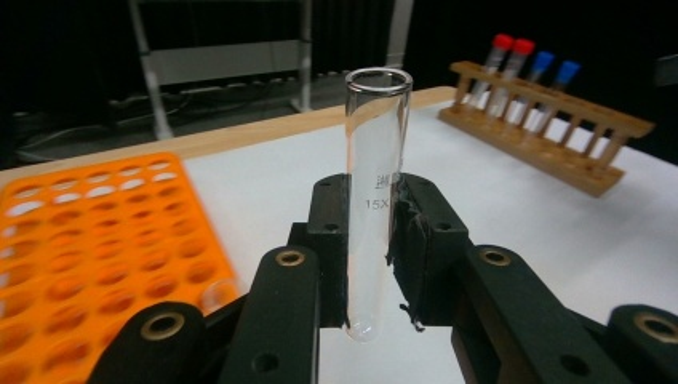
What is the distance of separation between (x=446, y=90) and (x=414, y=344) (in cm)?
59.3

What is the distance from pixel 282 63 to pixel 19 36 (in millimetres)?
1049

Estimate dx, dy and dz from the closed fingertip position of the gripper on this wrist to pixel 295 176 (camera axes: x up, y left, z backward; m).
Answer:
(0.024, 0.058, -0.267)

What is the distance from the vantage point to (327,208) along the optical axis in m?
0.077

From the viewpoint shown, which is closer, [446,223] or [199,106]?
[446,223]

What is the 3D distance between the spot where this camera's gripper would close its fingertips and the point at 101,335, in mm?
155

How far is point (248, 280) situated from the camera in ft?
0.859

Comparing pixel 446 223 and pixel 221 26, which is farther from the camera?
pixel 221 26

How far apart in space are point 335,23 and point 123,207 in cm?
235.4

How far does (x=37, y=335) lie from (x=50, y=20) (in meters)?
1.547

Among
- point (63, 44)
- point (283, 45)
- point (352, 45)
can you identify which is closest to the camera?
point (63, 44)

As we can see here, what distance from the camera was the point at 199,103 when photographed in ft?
6.506

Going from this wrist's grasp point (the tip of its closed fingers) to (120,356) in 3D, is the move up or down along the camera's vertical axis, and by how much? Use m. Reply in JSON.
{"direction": "down", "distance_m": 0.016}

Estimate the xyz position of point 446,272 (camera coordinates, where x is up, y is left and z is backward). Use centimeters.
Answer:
(-1.6, -2.1, -6.7)

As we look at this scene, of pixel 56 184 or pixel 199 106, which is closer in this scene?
pixel 56 184

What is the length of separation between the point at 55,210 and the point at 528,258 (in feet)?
1.232

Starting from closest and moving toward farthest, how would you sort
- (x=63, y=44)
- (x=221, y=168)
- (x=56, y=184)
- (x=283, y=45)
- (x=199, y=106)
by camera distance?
(x=56, y=184)
(x=221, y=168)
(x=63, y=44)
(x=283, y=45)
(x=199, y=106)

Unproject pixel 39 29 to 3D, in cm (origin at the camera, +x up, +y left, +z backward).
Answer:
(60.2, 110.4, -127.3)

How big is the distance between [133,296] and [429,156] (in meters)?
0.356

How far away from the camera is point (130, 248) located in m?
0.217

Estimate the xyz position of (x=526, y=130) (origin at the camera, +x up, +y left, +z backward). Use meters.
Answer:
(0.089, -0.270, -0.493)

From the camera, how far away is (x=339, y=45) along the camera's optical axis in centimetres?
241.6

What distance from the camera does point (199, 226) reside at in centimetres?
23.8

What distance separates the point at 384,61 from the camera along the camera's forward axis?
274.3cm

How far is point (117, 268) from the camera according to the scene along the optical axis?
8.05 inches

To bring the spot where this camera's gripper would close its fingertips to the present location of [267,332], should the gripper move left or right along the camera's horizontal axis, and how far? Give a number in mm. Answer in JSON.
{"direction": "left", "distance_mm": 20}

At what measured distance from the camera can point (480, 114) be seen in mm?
525
